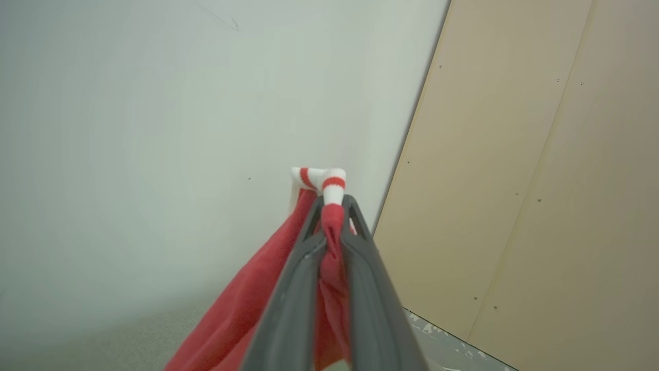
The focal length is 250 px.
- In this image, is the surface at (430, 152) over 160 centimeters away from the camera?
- no
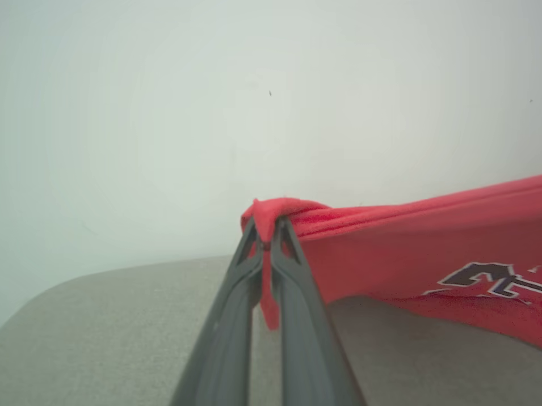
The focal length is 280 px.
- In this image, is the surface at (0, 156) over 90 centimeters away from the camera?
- no
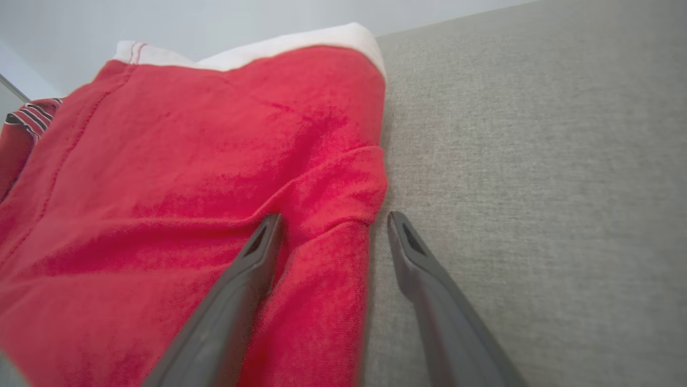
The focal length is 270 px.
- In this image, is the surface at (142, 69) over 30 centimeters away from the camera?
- no
